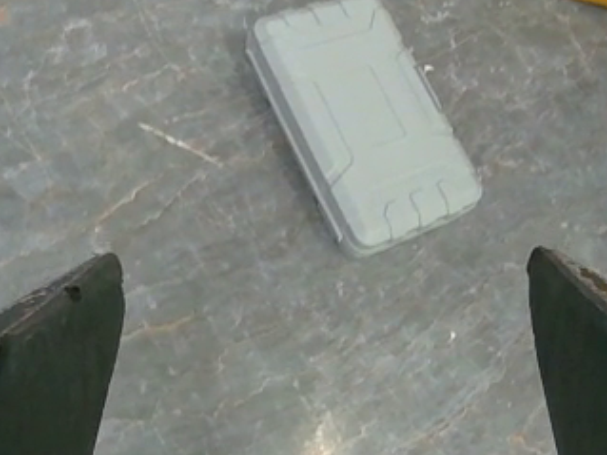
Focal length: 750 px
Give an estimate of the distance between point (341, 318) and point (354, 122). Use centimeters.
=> Around 14.5 centimeters.
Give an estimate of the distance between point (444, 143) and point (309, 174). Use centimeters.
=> Around 10.7 centimeters.
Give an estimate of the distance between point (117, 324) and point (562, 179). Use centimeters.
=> Around 56.6 centimeters.
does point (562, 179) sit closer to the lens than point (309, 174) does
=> No.
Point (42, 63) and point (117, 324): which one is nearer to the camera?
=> Point (117, 324).
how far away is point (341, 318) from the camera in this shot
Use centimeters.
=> Around 55.3 centimeters.
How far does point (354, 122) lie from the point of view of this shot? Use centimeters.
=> Around 55.1 centimeters.
